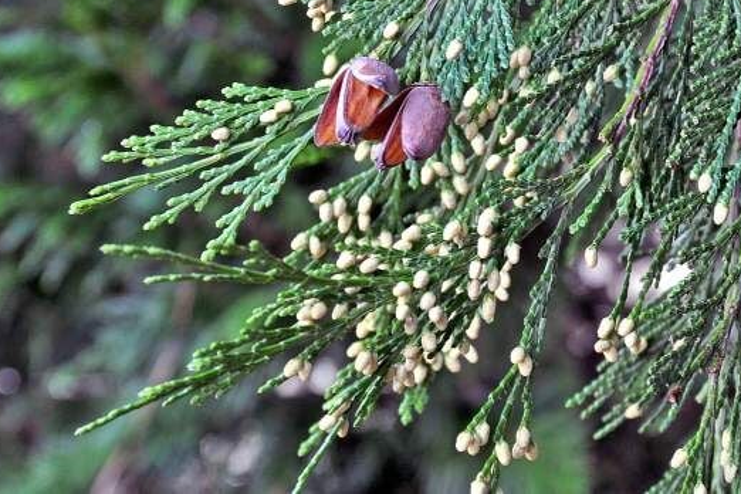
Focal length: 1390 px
Q1. The pair of brown cones — how wide is it in reality?
A. 7 cm
B. 3 cm
A1. B.

Q2. please estimate depth for the pair of brown cones
A. 36 cm
B. 54 cm
C. 16 cm
D. 24 cm
A2. A.

